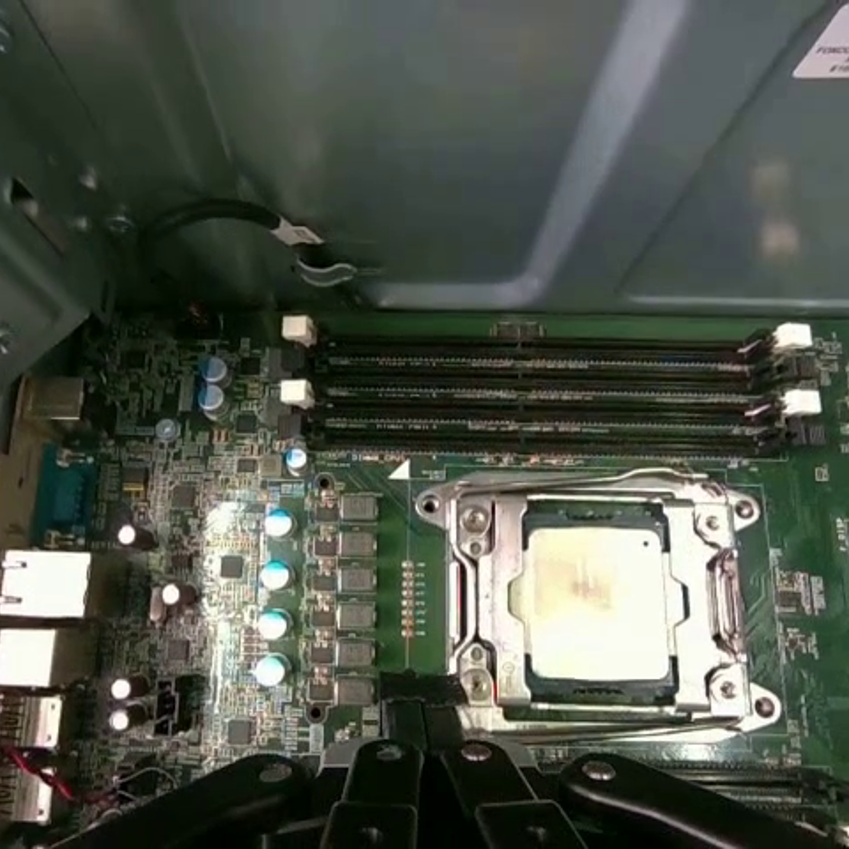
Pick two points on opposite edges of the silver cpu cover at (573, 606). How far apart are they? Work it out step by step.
Physical size ≈ 8.3 cm
Edges: (450, 609), (742, 603)
Apparent size = √((742 - 450)² + (609 - 603)²) = 292 px
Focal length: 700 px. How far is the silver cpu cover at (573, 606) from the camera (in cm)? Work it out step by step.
Depth = focal length · physical size / apparent size = 700 · 8.3 / 292 = 19.9 cm
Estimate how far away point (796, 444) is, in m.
0.214
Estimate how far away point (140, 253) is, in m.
0.179
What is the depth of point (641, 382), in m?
0.216
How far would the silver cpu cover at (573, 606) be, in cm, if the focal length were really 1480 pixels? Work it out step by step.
Depth = focal length · physical size / apparent size = 1480 · 8.3 / 292 = 42.1 cm
